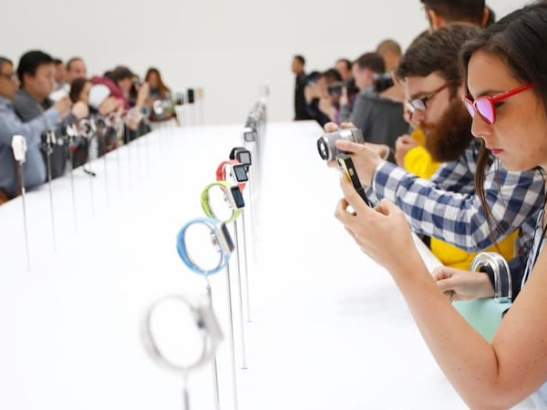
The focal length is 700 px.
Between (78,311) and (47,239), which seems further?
(47,239)

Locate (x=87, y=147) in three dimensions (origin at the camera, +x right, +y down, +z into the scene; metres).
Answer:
(-0.83, -0.26, 3.14)

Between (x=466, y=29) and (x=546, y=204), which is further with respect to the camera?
(x=466, y=29)

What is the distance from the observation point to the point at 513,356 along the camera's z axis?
76 cm

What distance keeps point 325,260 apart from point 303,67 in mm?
7080

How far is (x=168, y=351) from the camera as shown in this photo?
614 millimetres

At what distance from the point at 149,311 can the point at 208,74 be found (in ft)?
29.1

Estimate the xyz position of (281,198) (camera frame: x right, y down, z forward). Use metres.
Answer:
(0.03, -0.02, 2.43)

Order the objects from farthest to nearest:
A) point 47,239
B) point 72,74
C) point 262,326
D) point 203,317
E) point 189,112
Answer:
point 189,112 > point 72,74 > point 47,239 > point 262,326 > point 203,317

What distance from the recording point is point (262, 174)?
9.64 ft

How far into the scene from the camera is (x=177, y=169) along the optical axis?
3149mm

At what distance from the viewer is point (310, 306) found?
1.34 metres

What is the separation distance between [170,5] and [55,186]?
20.8 feet

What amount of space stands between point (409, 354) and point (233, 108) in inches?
330

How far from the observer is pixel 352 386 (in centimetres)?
100

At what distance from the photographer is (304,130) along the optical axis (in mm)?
4864

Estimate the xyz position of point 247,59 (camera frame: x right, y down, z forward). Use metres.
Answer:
(-0.34, -1.88, 9.11)

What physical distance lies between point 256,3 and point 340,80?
298 centimetres

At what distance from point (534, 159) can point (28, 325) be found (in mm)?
929

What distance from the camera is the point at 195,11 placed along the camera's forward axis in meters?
8.90

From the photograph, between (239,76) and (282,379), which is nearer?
(282,379)

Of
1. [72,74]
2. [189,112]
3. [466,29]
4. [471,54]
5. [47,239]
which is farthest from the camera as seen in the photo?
[189,112]

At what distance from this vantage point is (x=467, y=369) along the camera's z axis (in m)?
0.77
